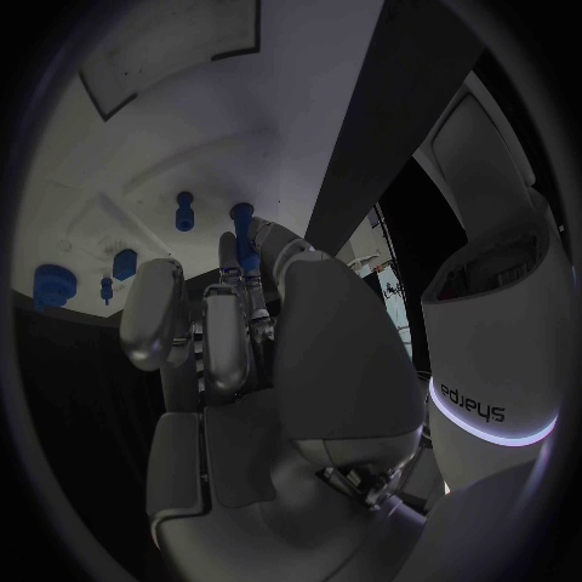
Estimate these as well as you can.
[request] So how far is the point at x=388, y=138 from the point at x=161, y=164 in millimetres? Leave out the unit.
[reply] 182
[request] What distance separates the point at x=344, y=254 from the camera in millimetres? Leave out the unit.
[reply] 1495
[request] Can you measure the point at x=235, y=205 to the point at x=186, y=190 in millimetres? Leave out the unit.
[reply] 44
